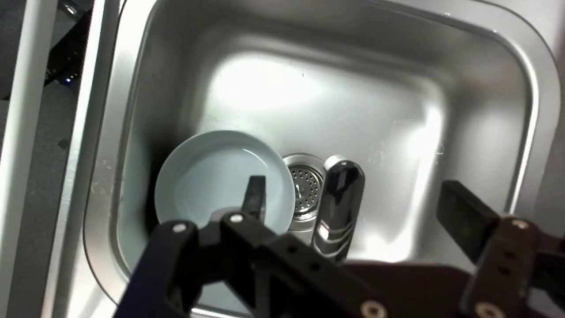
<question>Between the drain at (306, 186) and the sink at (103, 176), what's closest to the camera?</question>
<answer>the sink</answer>
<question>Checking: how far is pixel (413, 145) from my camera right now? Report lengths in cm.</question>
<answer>50 cm</answer>
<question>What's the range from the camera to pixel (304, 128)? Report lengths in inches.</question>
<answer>19 in</answer>
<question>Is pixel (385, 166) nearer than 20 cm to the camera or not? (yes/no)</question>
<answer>no</answer>
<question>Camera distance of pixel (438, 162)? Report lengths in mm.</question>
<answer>494 mm</answer>
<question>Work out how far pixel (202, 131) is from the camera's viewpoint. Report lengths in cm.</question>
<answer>48 cm</answer>
